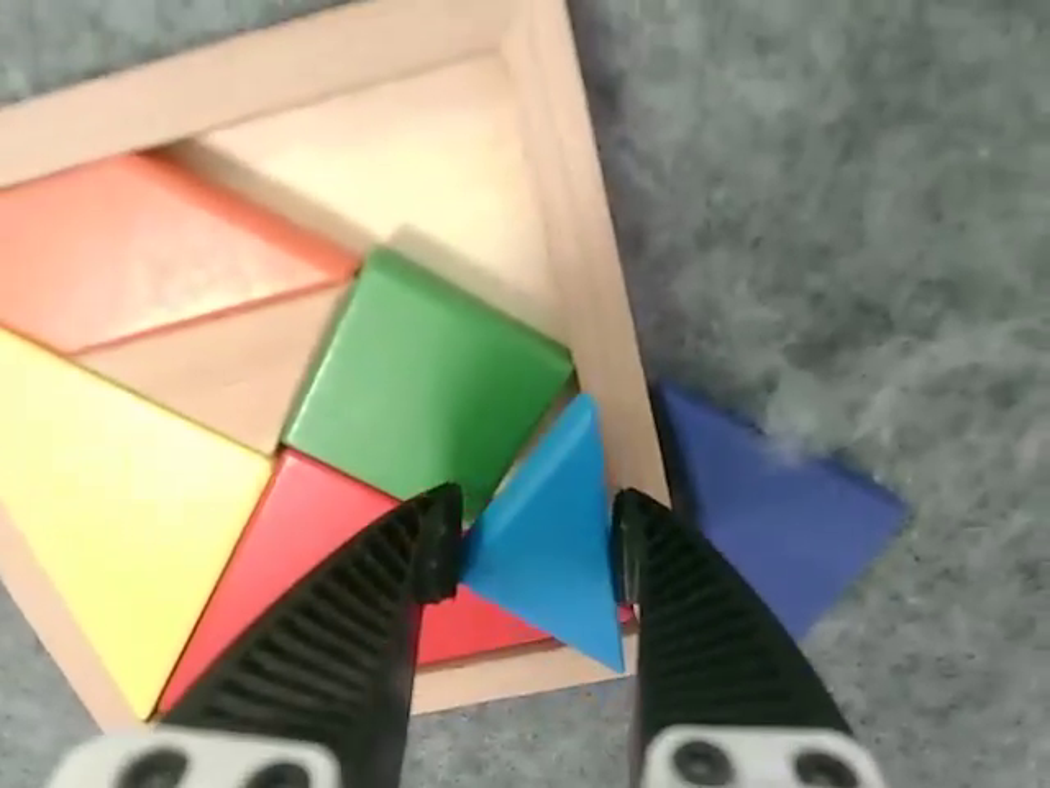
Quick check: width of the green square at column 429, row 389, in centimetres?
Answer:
About 3.8 centimetres
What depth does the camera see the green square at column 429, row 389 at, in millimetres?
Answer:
About 131 millimetres
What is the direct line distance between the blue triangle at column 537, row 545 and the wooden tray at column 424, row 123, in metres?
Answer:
About 0.073 metres
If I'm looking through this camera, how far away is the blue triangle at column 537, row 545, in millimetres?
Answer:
About 130 millimetres
